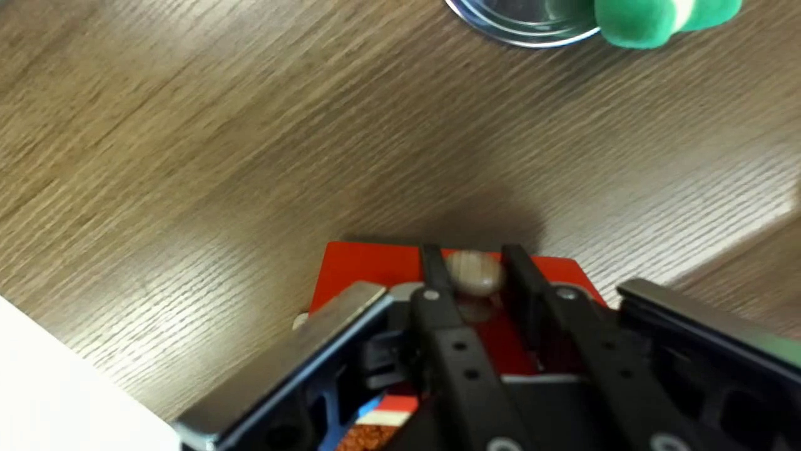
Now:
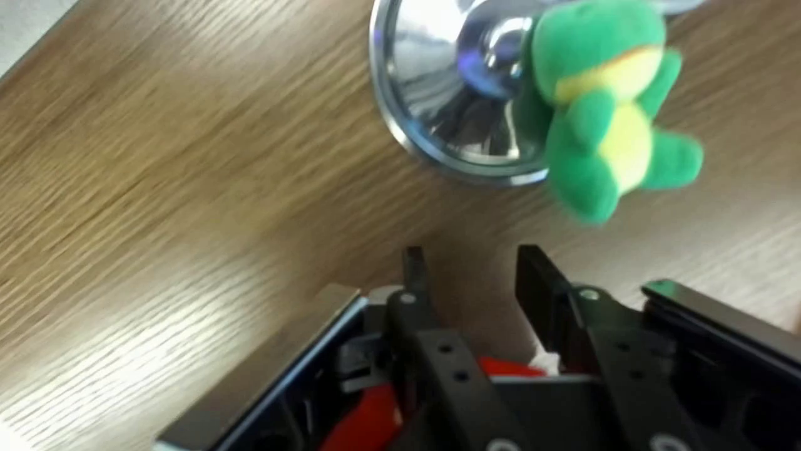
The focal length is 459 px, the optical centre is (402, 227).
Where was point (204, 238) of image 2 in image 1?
[298, 72]
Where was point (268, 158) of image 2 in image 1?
out of view
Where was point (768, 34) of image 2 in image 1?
out of view
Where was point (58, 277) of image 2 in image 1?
[153, 130]
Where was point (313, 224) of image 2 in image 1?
[403, 47]
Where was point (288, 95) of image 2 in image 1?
out of view
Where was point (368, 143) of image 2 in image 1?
out of view
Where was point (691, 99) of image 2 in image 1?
out of view
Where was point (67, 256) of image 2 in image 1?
[161, 105]
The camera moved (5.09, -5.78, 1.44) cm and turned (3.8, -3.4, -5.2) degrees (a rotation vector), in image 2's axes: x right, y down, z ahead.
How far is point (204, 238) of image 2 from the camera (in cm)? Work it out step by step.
In image 1: (298, 72)
Lens distortion: small
Without the rotation = (298, 72) rotated by (-3.8, 3.4, 5.2) degrees = (341, 99)
Disparity in y = 99 - 238 = -139 px
Pixels from centre = 99 - 227 = -128 px
Depth = (focal length × move down - pixels from centre × move ahead) / disparity = (459 × (-5.78) - (-128) × 1.44) / (-139) = (-2653.02 - (-184.32)) / (-139) = -2468.7 / (-139) = 17.8 cm
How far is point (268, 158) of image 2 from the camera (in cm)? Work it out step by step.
In image 1: out of view, so can't triangulate
Estimated depth ≈ 16.6 cm
